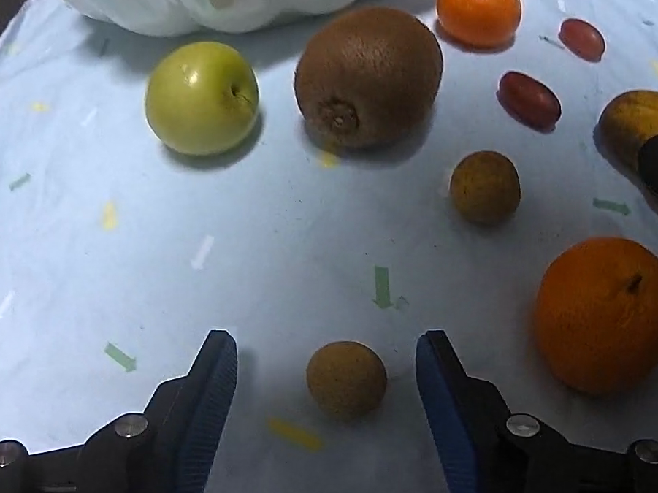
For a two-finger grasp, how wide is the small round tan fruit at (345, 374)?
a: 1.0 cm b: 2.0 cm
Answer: b
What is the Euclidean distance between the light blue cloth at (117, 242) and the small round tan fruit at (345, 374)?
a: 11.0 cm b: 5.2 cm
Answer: a
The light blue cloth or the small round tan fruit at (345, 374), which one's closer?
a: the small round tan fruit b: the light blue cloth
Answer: a
